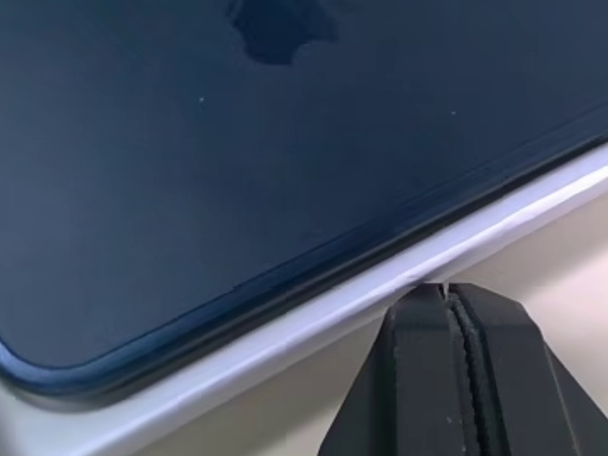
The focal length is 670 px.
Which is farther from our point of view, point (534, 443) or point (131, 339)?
point (131, 339)

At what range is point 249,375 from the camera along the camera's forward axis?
9.3cm

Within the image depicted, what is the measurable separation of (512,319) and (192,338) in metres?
0.04

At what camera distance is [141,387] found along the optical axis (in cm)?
9.1

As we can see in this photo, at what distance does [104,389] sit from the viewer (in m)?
0.09

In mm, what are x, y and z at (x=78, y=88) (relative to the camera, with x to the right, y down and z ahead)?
(-32, -20, 100)

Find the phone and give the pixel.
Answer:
(278, 77)

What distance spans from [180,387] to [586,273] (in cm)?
7.8

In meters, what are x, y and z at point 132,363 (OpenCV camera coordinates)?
(-0.022, 0.017, 0.087)

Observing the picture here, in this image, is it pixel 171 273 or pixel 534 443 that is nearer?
pixel 534 443

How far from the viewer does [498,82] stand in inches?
4.09

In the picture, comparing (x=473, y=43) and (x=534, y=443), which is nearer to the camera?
(x=534, y=443)

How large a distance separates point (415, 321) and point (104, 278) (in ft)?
0.14

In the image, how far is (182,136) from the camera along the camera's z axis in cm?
9.8

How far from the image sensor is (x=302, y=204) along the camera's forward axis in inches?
3.75

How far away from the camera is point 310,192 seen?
0.10m

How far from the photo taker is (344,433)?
2.66 inches

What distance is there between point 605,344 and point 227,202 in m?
0.07
